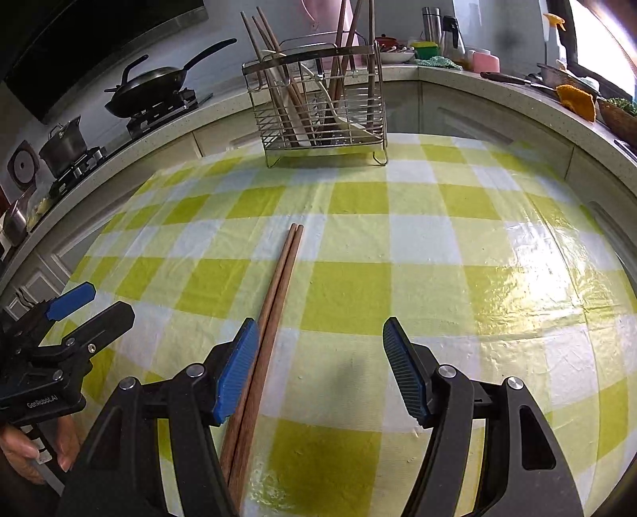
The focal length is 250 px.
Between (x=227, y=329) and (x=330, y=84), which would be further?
(x=330, y=84)

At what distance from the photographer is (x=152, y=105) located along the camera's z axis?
503 mm

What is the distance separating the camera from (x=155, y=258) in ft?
0.766

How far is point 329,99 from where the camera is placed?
233 millimetres

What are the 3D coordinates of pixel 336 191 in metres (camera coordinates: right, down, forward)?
(0.017, -0.075, 0.251)

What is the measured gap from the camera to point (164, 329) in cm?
16.8

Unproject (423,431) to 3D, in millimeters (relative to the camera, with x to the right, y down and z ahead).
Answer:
(54, 89, 98)

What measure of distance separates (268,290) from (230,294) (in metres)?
0.033

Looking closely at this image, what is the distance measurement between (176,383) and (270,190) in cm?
24.4

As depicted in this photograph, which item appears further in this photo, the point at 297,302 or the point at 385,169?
the point at 385,169

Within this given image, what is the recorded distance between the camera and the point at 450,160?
0.269 m

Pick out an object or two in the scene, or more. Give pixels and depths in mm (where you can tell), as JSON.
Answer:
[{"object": "green-and-white checked tablecloth", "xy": [438, 254], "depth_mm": 174}, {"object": "wire utensil rack", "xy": [322, 115]}, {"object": "steel pot", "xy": [66, 144]}]

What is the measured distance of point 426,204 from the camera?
21.5 cm

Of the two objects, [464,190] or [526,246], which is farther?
[464,190]

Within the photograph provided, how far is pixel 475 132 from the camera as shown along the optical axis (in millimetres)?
420

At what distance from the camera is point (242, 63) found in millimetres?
747

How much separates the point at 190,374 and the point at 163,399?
0.015m

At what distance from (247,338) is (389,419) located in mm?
85
